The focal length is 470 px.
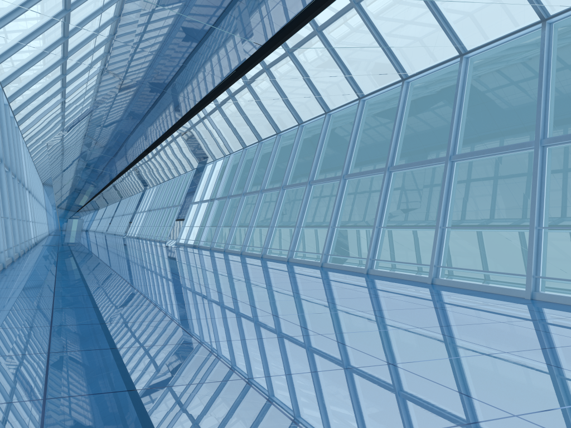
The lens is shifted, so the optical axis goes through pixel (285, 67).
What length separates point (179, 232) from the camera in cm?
2233

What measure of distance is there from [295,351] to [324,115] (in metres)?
12.3

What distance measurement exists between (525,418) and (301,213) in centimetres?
1211

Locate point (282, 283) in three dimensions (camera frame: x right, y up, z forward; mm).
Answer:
(-50, -3511, 7655)

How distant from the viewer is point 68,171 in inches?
1165

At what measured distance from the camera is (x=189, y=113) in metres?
12.5

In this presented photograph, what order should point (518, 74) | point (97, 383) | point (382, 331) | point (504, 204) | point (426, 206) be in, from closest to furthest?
point (97, 383) → point (382, 331) → point (426, 206) → point (504, 204) → point (518, 74)

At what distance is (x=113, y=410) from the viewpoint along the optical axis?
7.06 ft

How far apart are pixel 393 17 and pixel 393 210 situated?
38002mm

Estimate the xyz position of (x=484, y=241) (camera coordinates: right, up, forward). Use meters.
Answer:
(19.49, -17.08, 46.16)

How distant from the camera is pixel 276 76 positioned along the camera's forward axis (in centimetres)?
936

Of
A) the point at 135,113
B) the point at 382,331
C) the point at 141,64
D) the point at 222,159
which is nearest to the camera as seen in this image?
the point at 382,331

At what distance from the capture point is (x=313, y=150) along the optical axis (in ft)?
130

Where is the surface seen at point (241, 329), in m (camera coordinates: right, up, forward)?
(-0.37, -2.23, 4.01)

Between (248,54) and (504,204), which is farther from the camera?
(504,204)

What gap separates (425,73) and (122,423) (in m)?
10.2

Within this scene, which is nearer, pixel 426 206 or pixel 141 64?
pixel 141 64

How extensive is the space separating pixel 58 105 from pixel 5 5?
6.55 meters

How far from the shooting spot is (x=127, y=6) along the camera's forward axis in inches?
282

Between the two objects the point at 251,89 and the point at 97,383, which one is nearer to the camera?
the point at 97,383

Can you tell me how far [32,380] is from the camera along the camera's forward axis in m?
2.54

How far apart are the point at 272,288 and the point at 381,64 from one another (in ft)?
16.1

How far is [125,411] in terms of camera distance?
214cm
